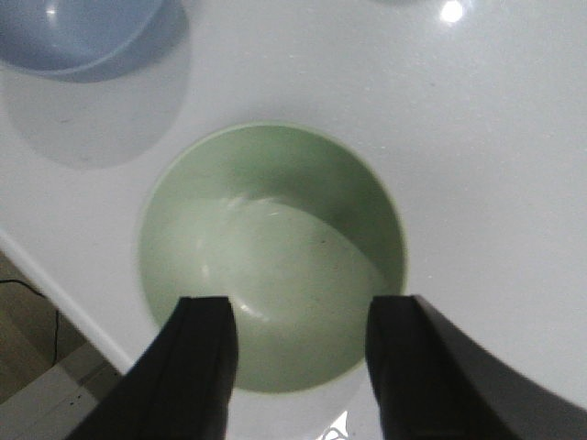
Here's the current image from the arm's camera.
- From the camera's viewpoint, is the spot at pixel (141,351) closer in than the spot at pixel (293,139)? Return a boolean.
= false
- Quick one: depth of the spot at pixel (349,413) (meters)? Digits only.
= 0.259
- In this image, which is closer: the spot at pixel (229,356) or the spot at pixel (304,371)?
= spot at pixel (229,356)
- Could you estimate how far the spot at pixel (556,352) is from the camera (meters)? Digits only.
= 0.249
